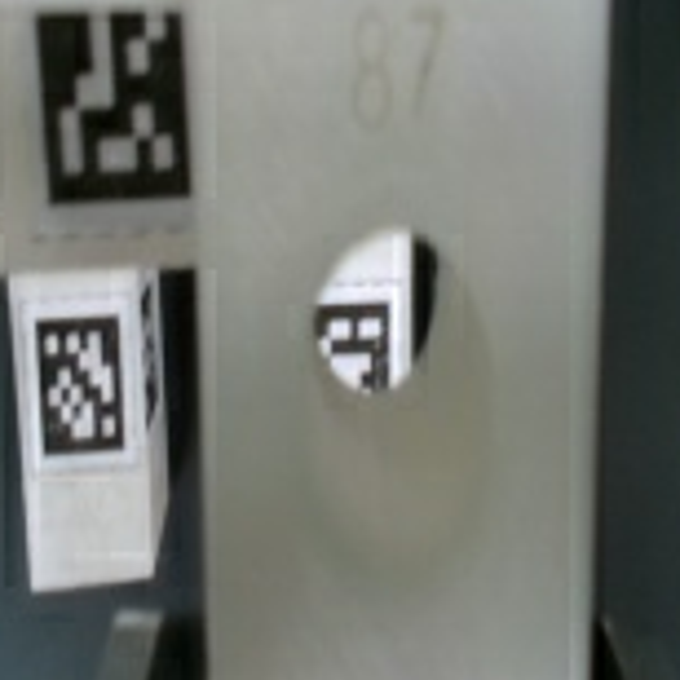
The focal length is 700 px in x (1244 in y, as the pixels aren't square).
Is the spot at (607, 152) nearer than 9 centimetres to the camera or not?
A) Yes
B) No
B)
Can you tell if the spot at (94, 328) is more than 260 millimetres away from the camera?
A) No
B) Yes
A)
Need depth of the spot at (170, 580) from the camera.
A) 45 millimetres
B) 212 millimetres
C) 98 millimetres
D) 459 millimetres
B)
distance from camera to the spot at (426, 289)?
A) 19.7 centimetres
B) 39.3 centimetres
A)
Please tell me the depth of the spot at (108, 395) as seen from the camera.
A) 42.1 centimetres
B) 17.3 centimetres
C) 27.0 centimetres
B)
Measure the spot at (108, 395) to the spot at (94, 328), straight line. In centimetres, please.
1.0 centimetres
